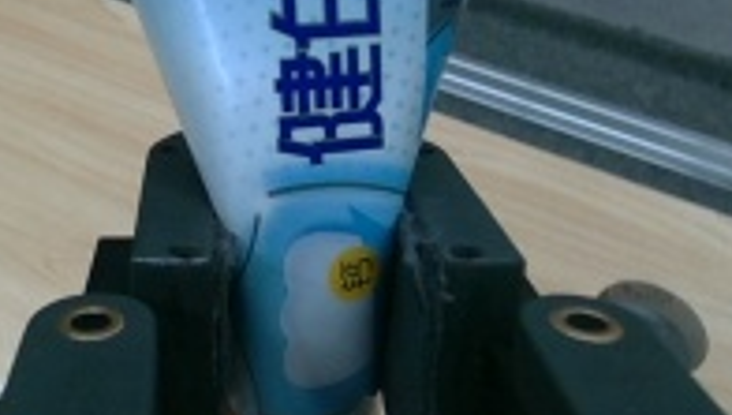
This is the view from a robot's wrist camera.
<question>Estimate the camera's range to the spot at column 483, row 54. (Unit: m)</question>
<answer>Around 1.467 metres.</answer>
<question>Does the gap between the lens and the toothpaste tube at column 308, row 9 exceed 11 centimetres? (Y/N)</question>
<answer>N.</answer>
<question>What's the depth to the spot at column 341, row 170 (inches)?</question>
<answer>Around 3.3 inches.</answer>
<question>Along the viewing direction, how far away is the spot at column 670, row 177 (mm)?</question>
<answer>Around 1328 millimetres.</answer>
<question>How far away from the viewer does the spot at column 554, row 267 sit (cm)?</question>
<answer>Around 41.9 centimetres.</answer>
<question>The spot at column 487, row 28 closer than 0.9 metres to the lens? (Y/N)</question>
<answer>N.</answer>
